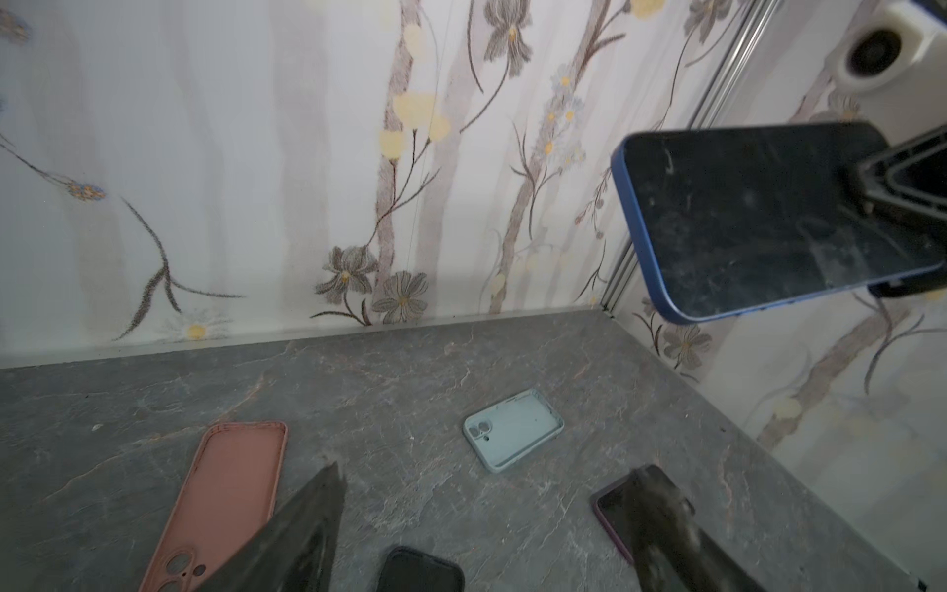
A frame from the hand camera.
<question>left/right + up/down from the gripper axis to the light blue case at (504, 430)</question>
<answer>right by 0.032 m, down by 0.276 m</answer>
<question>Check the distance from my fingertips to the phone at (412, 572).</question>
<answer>0.285 m</answer>
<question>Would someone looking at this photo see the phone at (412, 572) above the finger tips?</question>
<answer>no</answer>
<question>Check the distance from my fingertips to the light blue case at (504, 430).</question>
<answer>0.385 m</answer>
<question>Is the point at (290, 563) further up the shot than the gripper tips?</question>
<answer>no</answer>
